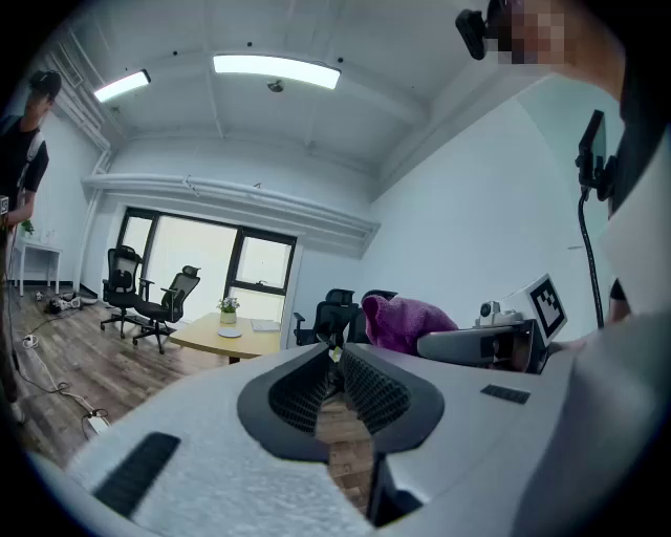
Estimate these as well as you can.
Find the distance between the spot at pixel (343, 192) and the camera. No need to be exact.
239 centimeters
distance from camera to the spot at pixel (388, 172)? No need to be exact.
223 centimeters
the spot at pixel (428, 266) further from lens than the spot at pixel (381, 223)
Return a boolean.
False
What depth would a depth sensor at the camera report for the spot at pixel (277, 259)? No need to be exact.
246 centimeters
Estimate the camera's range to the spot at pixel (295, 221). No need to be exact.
227 centimeters
